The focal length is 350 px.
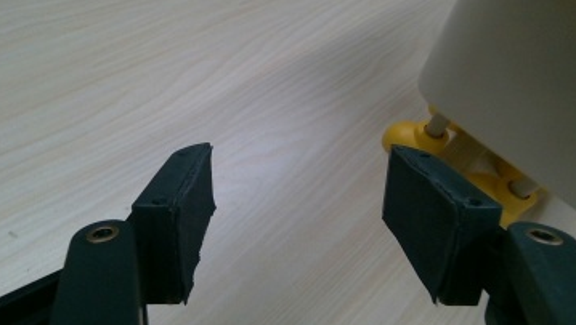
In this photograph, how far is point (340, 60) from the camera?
0.36 metres

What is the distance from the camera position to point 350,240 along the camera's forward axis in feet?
0.80

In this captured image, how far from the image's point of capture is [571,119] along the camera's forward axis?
177 millimetres

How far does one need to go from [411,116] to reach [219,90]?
17.9 centimetres

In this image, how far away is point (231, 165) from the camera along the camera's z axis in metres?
0.27

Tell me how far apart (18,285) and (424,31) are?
1.476 ft

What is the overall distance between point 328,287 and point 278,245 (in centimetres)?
4.1

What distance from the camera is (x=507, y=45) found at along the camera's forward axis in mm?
181

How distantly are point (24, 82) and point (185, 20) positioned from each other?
0.17 m

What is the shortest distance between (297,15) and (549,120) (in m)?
0.29

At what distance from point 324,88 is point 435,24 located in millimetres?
198

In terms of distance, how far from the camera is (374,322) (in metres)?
0.22

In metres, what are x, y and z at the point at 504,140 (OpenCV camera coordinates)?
(0.124, -0.013, 0.205)

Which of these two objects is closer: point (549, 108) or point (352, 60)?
point (549, 108)

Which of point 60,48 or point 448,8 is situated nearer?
point 60,48

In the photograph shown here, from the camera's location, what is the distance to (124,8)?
0.37 meters

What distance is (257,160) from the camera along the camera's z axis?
27.3 cm

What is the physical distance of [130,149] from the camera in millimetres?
263

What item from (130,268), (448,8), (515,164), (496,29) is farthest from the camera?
(448,8)

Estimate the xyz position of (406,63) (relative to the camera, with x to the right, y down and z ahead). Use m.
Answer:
(0.126, -0.106, 0.373)

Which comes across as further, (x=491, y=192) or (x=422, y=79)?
(x=491, y=192)

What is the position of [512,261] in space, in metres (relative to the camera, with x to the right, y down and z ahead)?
(0.041, 0.018, 0.066)

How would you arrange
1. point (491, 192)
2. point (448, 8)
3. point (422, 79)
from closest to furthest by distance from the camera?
point (422, 79) → point (491, 192) → point (448, 8)
